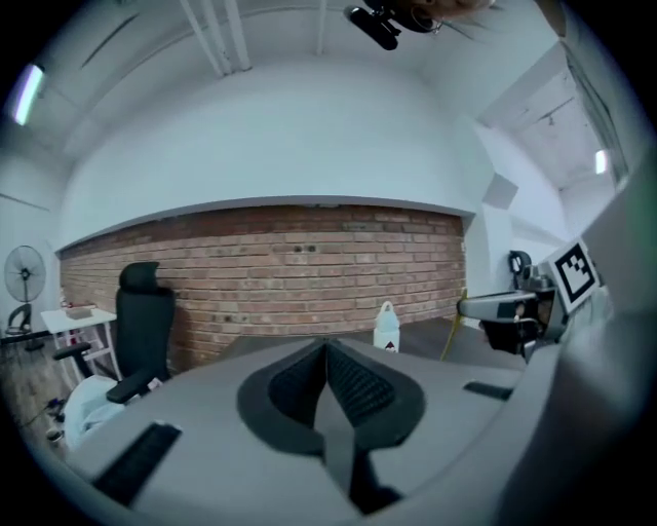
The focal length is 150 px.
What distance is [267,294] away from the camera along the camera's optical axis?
73.6 centimetres

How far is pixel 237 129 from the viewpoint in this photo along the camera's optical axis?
0.64 m

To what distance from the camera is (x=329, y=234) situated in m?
0.79

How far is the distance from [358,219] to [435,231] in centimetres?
52.6

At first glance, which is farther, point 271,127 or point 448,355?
point 271,127

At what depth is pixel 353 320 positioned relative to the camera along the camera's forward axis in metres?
0.77

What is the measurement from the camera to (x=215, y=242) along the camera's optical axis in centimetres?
72.4

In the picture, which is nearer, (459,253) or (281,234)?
(281,234)

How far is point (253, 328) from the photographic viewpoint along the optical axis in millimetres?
714

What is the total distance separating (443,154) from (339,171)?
78.3cm

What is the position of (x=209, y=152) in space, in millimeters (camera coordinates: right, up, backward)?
(-640, 605, -619)

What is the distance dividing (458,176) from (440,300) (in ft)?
2.73

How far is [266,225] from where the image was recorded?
2.489ft

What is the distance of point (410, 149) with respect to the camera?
732 mm

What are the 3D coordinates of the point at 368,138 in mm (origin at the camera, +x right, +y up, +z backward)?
(225, 691, -707)

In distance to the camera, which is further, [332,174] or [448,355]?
[332,174]

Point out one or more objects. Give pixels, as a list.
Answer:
- spoon (455, 327)

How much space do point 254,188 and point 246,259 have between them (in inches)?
13.68
